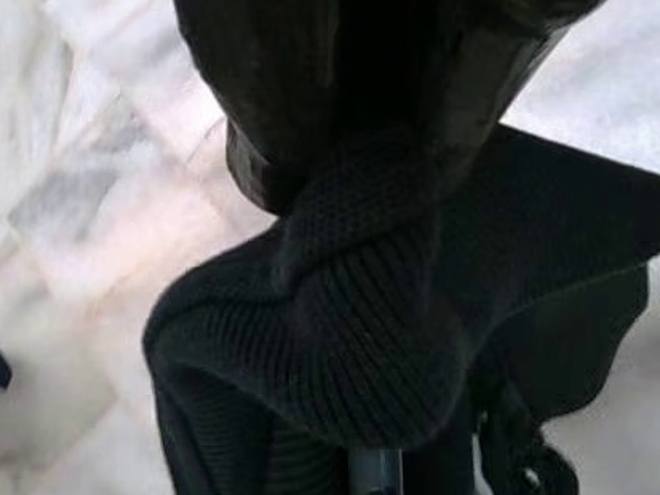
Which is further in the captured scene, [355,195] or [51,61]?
[51,61]

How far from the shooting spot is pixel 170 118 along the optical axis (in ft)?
2.77

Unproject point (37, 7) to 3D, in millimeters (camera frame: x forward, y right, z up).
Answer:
(928, -434, 357)

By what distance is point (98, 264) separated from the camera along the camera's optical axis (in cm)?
85.4

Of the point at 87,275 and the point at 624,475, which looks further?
the point at 87,275

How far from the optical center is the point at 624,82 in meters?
0.69

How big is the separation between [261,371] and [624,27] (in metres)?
0.75

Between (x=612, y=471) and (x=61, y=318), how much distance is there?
0.70 m

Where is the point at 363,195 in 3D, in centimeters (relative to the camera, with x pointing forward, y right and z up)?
(6.2, 0.3, 0.5)

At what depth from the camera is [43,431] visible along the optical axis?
0.86m

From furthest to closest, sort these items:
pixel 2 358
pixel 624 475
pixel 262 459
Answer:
pixel 2 358, pixel 624 475, pixel 262 459

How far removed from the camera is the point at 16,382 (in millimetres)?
875

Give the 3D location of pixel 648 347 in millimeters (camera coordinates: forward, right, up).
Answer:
(646, 316, -100)

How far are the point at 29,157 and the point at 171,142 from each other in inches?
9.24

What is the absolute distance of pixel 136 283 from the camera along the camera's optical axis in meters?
0.83

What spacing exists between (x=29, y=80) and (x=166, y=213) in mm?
316

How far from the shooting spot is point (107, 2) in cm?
89.2

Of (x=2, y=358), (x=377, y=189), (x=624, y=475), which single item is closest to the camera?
(x=377, y=189)

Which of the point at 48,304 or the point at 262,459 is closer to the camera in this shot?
the point at 262,459

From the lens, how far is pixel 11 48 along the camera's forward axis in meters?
0.93

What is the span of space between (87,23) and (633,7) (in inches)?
27.78

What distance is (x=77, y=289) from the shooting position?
85.9cm

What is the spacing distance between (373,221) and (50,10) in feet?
3.33
